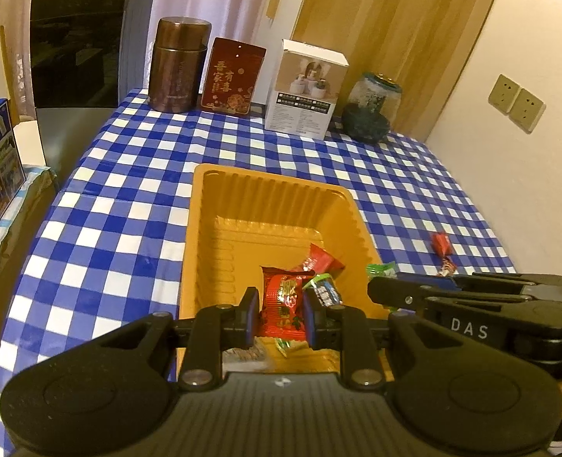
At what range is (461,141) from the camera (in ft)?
2.206

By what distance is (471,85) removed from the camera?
610 mm

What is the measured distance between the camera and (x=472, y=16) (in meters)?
0.497

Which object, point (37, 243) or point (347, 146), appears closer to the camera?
point (37, 243)

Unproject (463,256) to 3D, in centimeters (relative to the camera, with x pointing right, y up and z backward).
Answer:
(34.4, -5.4, -46.6)

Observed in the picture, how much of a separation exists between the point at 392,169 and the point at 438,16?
0.449m

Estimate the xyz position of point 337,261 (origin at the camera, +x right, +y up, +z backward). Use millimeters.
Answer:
(69, -39, -346)

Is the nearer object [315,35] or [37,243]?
[37,243]

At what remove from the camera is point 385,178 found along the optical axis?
1.893 feet

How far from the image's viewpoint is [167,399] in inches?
1.99

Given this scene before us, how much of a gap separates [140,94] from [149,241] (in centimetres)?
43.0

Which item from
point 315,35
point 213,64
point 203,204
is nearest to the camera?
point 203,204

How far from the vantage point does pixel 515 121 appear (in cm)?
48.7

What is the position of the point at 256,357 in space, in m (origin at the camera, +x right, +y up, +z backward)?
(-0.019, -0.101, -0.210)

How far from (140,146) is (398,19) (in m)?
0.648

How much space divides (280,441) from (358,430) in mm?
15

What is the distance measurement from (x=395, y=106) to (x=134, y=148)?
0.561 m

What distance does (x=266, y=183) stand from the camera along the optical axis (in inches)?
14.29

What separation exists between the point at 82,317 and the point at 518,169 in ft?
2.701

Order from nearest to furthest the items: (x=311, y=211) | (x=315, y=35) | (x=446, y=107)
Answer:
(x=311, y=211) < (x=315, y=35) < (x=446, y=107)

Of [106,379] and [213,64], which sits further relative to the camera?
[213,64]

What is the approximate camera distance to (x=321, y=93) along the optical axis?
0.530 metres

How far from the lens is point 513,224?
1.666ft
